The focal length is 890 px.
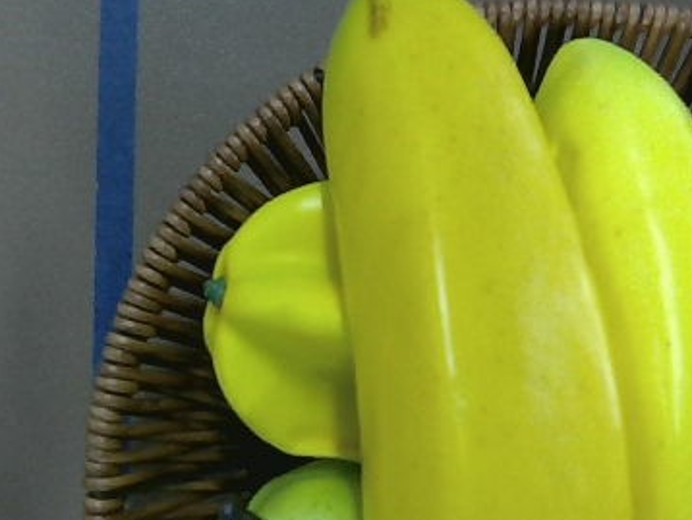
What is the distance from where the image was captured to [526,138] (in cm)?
15.2

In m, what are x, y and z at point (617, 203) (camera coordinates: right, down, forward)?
(0.045, -0.009, 0.151)

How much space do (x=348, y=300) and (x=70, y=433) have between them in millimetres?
118

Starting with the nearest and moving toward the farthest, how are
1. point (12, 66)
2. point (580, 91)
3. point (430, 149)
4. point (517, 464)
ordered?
point (517, 464), point (430, 149), point (580, 91), point (12, 66)

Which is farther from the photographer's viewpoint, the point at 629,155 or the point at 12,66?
the point at 12,66

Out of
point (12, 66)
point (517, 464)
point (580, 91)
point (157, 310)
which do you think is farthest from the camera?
point (12, 66)

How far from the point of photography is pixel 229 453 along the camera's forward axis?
0.23 meters

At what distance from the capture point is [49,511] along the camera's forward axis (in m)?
0.24

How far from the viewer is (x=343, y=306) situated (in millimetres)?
174

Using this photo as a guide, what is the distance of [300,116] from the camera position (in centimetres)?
20.9

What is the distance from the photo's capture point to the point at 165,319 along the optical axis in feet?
0.67

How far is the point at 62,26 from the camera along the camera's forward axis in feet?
0.79

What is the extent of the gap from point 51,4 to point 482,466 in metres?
0.18

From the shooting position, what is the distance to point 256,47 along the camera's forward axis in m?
0.25

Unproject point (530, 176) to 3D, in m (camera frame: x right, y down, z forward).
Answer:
(0.030, -0.013, 0.147)

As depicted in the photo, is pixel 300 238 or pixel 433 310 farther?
pixel 300 238

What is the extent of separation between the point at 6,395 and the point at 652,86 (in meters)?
0.17

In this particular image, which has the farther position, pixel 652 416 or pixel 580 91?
pixel 580 91

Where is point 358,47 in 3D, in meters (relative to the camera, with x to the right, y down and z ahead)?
(0.002, -0.039, 0.168)

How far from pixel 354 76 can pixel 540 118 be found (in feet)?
0.12

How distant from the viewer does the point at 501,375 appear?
13.2 cm

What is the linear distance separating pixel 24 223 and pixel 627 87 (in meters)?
0.16

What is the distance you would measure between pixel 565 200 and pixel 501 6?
0.08 metres
